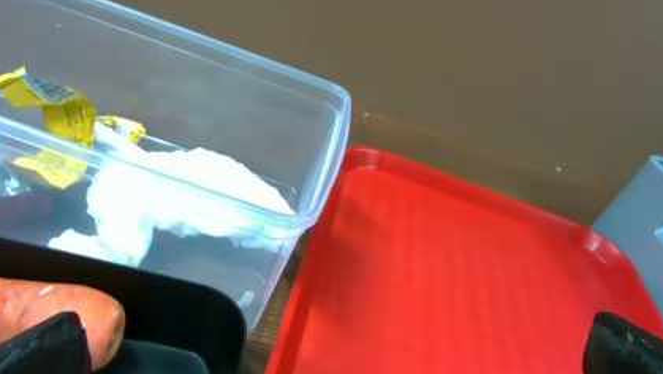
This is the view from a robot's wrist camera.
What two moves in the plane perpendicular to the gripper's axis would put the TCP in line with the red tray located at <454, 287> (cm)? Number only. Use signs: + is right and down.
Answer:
[8.7, 19.1]
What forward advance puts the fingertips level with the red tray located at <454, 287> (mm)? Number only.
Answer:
239
